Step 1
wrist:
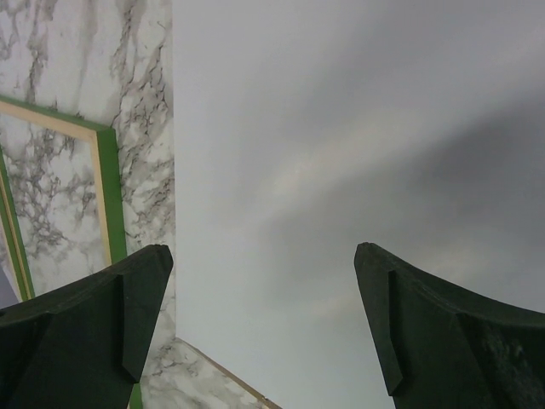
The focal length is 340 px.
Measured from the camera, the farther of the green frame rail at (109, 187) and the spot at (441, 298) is the green frame rail at (109, 187).
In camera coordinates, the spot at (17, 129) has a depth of 464 millimetres.
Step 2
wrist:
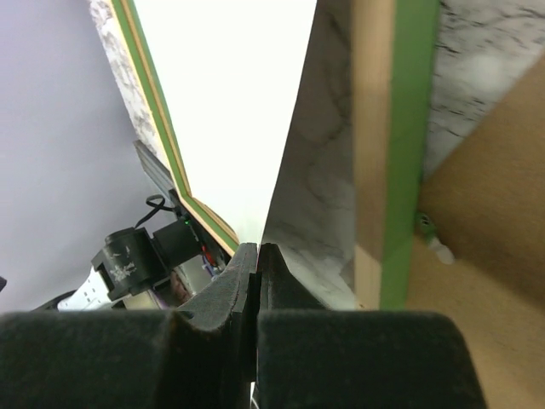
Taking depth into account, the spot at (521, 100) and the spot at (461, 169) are 29 millimetres apart.
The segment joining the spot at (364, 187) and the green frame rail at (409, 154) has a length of 20 millimetres.
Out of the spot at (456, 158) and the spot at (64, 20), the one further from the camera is the spot at (64, 20).
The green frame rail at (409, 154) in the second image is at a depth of 118 millimetres.
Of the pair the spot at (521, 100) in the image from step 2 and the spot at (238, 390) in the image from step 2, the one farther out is the spot at (521, 100) in the image from step 2.
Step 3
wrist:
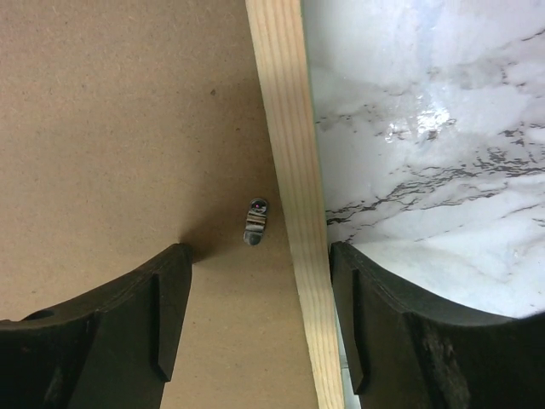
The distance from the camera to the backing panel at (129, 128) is 136 millimetres.
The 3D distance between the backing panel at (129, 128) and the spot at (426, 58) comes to 115 millimetres.
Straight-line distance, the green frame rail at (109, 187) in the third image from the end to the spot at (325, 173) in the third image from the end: 245 millimetres.
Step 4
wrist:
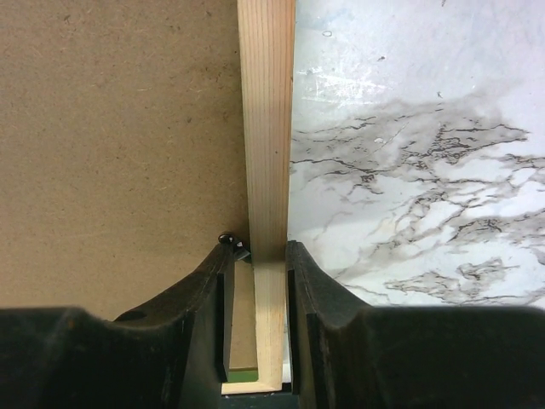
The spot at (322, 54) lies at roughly 113 millimetres from the camera.
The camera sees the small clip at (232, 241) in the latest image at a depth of 146 millimetres.
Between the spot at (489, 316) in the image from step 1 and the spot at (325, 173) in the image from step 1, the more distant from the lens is the spot at (325, 173) in the image from step 1.
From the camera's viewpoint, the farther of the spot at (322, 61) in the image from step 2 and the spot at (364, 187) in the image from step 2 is the spot at (322, 61) in the image from step 2.
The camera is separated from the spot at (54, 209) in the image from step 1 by 466 millimetres.
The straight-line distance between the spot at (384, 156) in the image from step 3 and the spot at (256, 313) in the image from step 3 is 108 millimetres.
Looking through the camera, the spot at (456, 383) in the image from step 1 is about 69 millimetres away.
